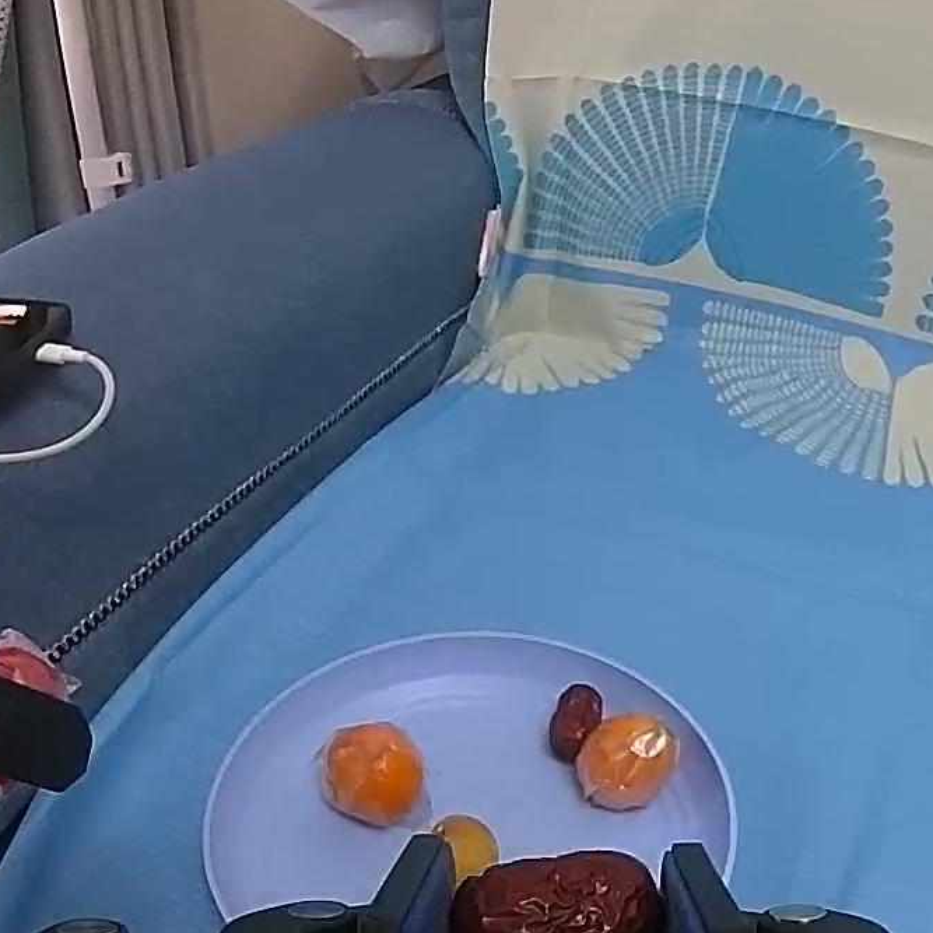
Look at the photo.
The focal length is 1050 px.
If we keep only the pixel columns to the left of the small orange fruit seen at 376,771's center, is the wrinkled red date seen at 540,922's center kept? Answer in JSON.
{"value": "no"}
Would the wrinkled red date take up less of the picture if it were relocated to the small orange fruit seen at 376,771's position? Answer in JSON.
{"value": "yes"}
The small orange fruit seen at 376,771 is not as close as the wrinkled red date to which side edge of the photo, left or right? Answer in JSON.
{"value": "right"}
Adding atmospheric haze in post, where far objects fade toward gray, which of the wrinkled red date or the small orange fruit seen at 376,771 would fade more toward gray? Answer in JSON.
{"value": "the small orange fruit"}
